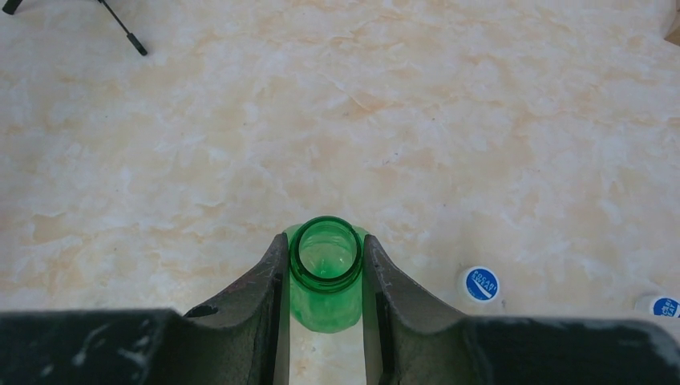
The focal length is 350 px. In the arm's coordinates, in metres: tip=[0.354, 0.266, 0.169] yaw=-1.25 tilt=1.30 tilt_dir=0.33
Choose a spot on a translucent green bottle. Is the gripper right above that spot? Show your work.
Translucent green bottle: at (325, 305)
Spot straight below the gripper: (330, 242)
Error right in the image ~ -0.003 m
Error up in the image ~ -0.024 m
Image right, in the arm's axes = (cos(yaw), sin(yaw)) = (cos(-1.25), sin(-1.25)) = (0.315, -0.949)
Image up, in the arm's axes = (-sin(yaw), cos(yaw)) = (0.949, 0.315)
Move = error right * image right + error up * image up = -0.003 * (0.315, -0.949) + (-0.024) * (0.949, 0.315) = (-0.024, -0.005) m
New position = tip + move = (0.354, 0.266) + (-0.024, -0.005) = (0.330, 0.261) m
Distance to move = sqrt((-0.024)**2 + (-0.005)**2) = 0.025 m
Lined up (within 0.02 m)? 0.025 >= 0.02, so no
